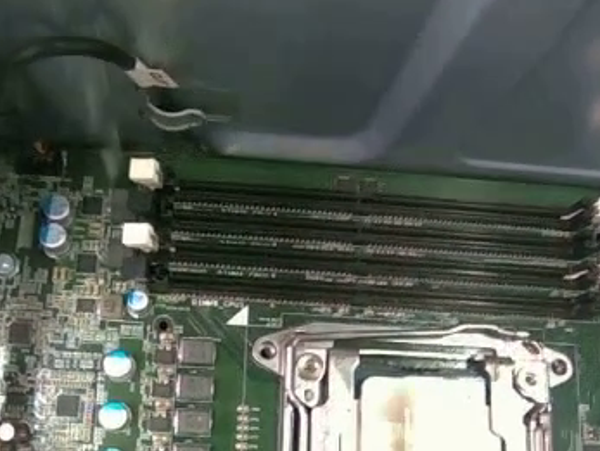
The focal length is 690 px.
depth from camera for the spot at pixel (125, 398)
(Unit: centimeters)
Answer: It's roughly 20 cm from the lens.
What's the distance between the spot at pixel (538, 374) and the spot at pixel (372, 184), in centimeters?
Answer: Around 8 cm, point to point.
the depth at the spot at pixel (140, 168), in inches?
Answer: It's roughly 8 in from the lens.
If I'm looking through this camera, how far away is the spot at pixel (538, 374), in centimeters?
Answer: Approximately 22 cm.
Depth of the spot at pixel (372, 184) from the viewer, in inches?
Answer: 9 in from the camera.
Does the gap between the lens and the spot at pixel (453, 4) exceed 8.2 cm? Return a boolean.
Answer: true
